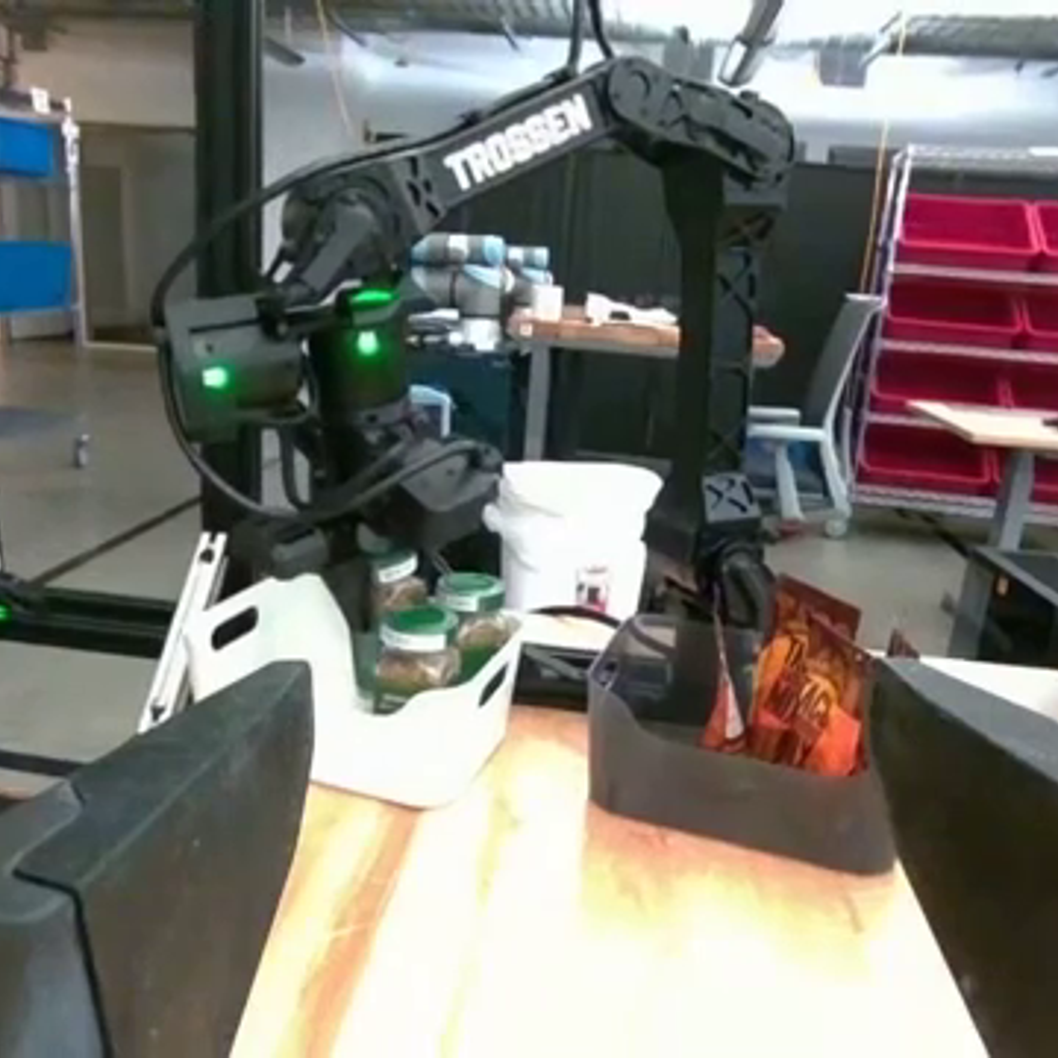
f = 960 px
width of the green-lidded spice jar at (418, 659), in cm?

4.8 centimetres

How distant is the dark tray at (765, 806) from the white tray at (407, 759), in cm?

20.6 centimetres

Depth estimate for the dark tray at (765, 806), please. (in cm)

53.3 centimetres

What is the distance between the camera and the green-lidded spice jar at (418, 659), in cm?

55.8 centimetres

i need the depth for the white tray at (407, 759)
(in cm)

56.2 centimetres

